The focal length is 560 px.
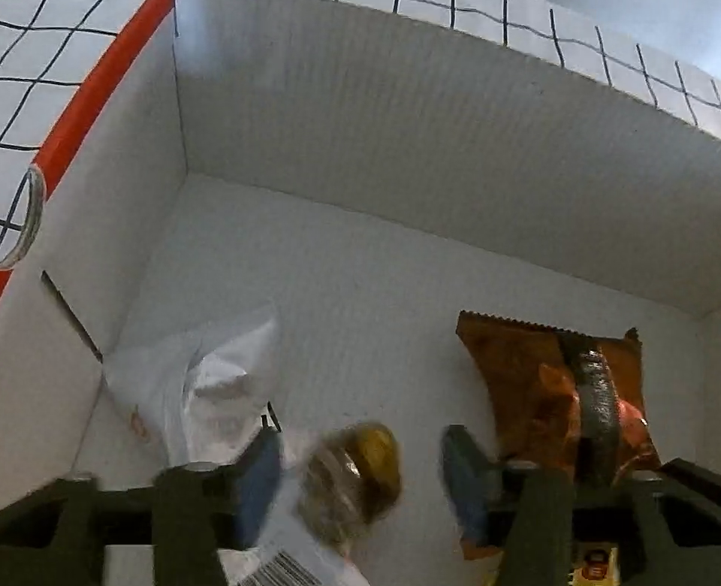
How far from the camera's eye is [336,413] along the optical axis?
21.1cm

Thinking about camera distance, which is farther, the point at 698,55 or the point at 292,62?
the point at 698,55

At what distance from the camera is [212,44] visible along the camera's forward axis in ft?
0.590

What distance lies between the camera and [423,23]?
0.537 feet

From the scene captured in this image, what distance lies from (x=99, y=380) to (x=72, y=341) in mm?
37

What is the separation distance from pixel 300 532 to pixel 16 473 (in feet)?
0.292

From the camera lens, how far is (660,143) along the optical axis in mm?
177

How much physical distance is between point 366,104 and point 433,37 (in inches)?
1.49

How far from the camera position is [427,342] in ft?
0.753

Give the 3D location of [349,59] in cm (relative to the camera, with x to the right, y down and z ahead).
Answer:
(-0.4, -7.9, 17.9)

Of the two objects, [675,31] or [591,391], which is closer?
[591,391]

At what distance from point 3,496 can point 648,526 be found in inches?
6.16

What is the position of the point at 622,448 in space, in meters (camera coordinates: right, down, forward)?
(0.084, 0.049, 0.162)

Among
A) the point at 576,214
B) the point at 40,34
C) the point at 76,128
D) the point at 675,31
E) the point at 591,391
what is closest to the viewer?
the point at 76,128

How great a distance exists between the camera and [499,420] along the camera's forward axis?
20.1cm

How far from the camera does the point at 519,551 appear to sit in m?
0.069

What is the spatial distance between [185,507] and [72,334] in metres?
0.103

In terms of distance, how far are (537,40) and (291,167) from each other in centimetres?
21.7

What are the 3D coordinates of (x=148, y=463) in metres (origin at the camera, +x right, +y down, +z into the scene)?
(-0.078, 0.062, 0.189)

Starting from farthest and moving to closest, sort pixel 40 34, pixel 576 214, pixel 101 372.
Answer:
pixel 40 34 → pixel 576 214 → pixel 101 372

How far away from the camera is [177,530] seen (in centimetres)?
7.6

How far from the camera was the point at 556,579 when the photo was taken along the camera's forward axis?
0.061 metres

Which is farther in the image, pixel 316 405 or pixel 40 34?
pixel 40 34
